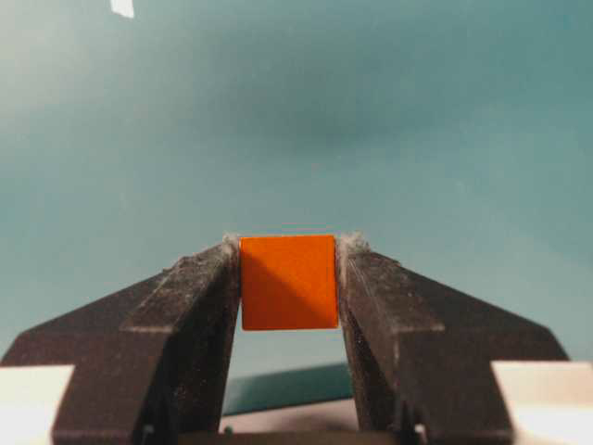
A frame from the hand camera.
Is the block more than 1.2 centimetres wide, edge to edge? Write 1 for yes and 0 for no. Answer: 1
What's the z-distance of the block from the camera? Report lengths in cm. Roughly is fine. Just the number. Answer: 15
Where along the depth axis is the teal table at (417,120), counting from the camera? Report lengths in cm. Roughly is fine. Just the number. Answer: 32
